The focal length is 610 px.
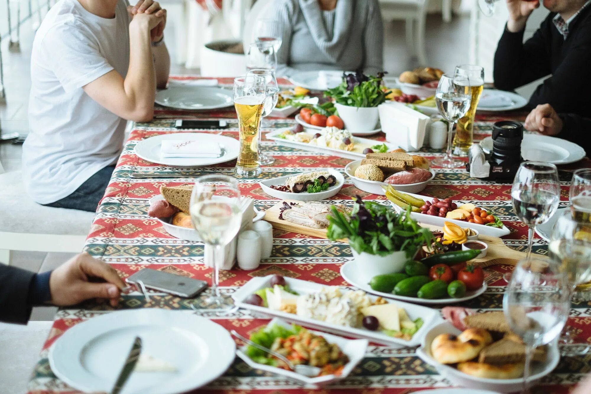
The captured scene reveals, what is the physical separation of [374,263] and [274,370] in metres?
0.33

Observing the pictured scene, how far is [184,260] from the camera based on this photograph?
3.93ft

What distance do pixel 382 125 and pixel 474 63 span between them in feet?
14.8

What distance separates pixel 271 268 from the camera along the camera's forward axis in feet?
3.90

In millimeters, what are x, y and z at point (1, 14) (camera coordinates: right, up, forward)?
(-3279, 2037, 6793)

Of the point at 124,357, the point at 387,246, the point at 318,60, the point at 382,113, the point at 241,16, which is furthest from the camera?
the point at 241,16

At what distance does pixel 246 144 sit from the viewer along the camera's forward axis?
65.1 inches

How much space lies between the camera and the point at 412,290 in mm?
1055

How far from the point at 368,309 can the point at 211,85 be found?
1.77 m

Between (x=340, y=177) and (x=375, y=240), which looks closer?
(x=375, y=240)

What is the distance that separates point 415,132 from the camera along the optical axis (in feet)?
6.16

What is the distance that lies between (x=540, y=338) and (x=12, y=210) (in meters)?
1.77

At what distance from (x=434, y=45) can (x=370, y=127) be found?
553cm

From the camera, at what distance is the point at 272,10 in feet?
10.7

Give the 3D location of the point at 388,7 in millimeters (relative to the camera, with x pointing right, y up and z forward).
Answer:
(984, 2009, 6441)

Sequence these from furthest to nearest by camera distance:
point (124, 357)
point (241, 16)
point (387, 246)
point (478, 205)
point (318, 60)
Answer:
point (241, 16) → point (318, 60) → point (478, 205) → point (387, 246) → point (124, 357)

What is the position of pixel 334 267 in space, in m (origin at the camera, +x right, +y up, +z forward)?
(0.08, -0.14, 1.20)

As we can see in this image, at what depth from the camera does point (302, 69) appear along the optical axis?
10.5 feet

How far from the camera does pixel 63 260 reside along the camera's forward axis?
2.59m

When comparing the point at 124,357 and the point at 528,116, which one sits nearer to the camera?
the point at 124,357

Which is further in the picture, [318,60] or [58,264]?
[318,60]

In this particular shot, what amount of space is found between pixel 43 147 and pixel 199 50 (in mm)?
3902

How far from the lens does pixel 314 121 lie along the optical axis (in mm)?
2061
